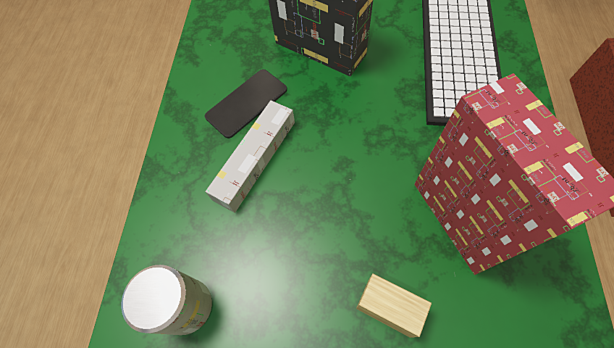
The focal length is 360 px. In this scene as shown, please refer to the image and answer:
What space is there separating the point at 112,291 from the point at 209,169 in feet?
0.749

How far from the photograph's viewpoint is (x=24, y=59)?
5.906ft

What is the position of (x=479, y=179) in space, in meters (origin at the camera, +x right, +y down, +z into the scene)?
(0.190, 0.006, 0.393)

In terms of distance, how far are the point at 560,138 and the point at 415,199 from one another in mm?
240

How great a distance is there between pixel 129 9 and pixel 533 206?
7.129ft

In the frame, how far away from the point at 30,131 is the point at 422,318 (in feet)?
6.083

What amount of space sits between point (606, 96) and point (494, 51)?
3.435 feet

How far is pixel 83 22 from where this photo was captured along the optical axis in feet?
6.218

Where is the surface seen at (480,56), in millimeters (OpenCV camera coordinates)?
(313, -211, 644)

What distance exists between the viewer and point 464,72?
2.081ft

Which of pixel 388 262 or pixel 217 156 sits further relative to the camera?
pixel 217 156

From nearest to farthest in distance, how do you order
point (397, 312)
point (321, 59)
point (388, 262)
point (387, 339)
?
point (397, 312) < point (387, 339) < point (388, 262) < point (321, 59)

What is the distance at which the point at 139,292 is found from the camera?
407 mm

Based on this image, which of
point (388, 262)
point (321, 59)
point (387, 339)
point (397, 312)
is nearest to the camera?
point (397, 312)

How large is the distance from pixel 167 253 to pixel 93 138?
1.293m

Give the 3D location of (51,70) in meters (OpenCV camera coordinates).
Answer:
(-1.261, -0.508, 1.758)

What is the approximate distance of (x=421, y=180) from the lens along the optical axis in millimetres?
531

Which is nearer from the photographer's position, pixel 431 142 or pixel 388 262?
pixel 388 262

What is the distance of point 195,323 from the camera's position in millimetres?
460

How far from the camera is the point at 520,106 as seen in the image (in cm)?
35.2

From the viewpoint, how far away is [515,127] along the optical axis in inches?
13.49

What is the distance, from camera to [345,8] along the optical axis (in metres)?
0.537
